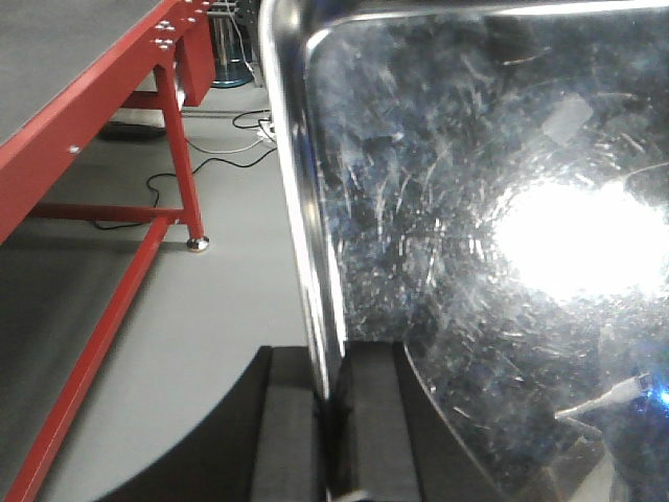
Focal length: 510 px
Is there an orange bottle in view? no
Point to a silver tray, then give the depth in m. (470, 209), 0.16 m
